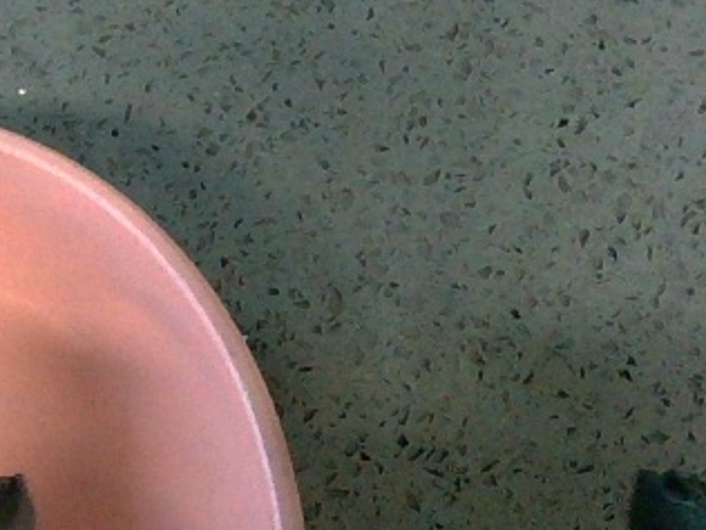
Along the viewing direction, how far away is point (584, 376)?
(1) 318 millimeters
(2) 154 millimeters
2
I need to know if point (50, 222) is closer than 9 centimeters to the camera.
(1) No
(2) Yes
1
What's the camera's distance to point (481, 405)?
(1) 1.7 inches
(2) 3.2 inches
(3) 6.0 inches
3
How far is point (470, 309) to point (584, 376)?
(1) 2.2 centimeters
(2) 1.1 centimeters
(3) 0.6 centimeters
1
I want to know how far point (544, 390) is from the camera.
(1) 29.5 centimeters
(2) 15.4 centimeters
2
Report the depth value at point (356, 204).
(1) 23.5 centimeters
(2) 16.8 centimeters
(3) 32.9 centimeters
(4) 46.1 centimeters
2
